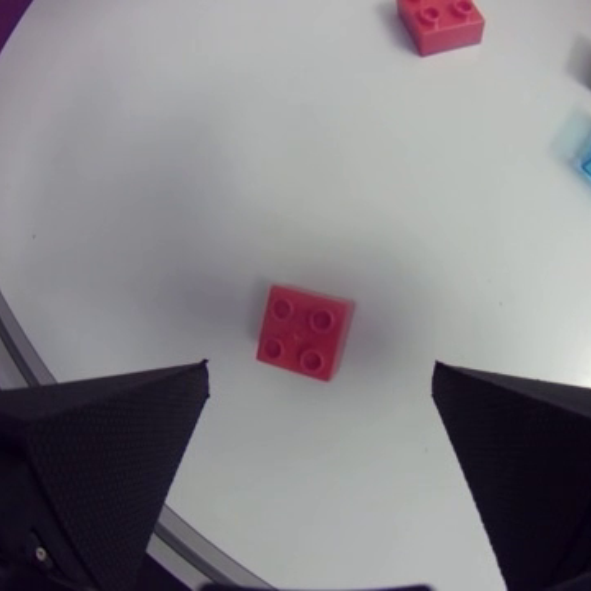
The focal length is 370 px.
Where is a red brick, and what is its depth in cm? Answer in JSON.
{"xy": [306, 330], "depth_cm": 14.1}
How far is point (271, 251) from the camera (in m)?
0.165
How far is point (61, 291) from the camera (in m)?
0.199
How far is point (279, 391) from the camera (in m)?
0.163
